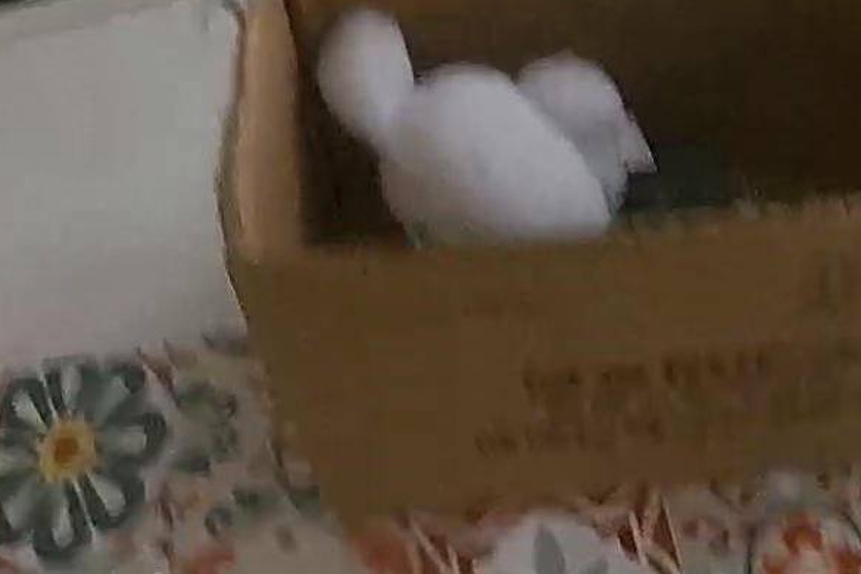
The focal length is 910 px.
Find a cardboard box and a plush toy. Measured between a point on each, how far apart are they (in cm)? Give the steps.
Cardboard box: at (830, 49), depth: about 32.5 cm
Plush toy: at (479, 155), depth: about 26.8 cm
Offset across the image: about 15.1 cm
Depth offset = 32.5 - 26.8 = 5.7 cm
Total distance = sqrt(offset across the image^2 + depth offset^2) = sqrt(15.1^2 + 5.7^2) = 16.1 cm
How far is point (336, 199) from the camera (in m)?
0.37
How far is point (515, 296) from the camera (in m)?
0.21
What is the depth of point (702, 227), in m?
0.19
